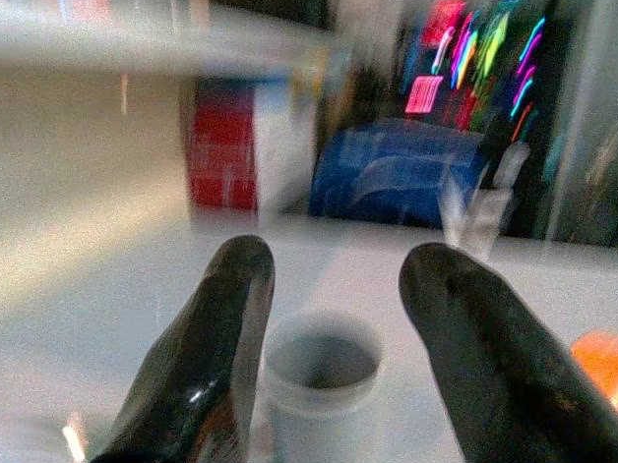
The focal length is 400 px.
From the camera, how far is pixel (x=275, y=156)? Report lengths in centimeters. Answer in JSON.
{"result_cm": 84.7}
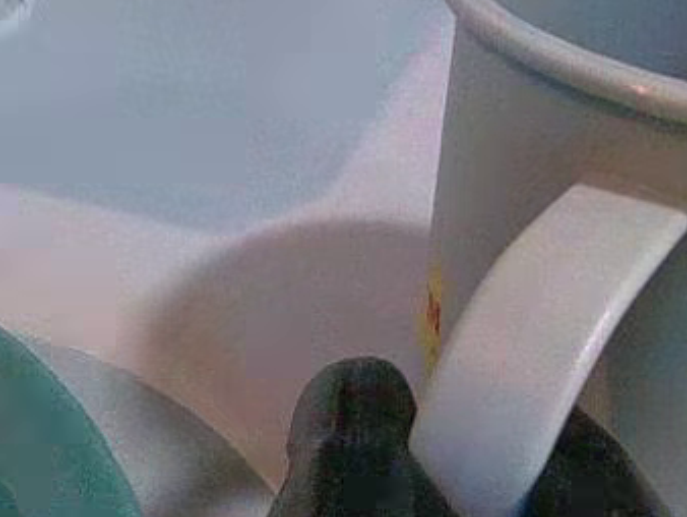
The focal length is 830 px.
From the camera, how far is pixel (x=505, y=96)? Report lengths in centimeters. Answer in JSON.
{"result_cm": 10.0}
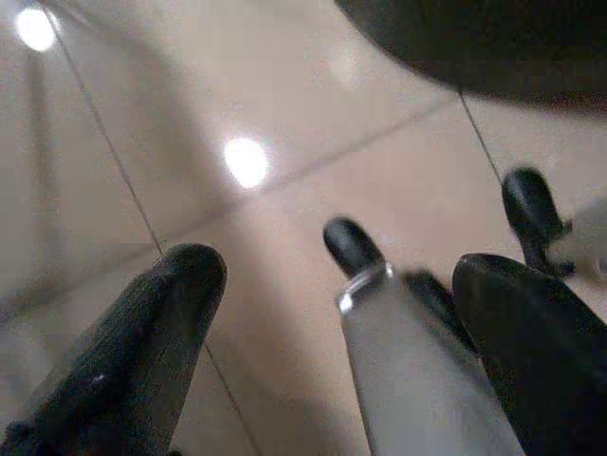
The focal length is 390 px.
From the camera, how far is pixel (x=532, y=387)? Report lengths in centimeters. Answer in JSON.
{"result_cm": 7.2}
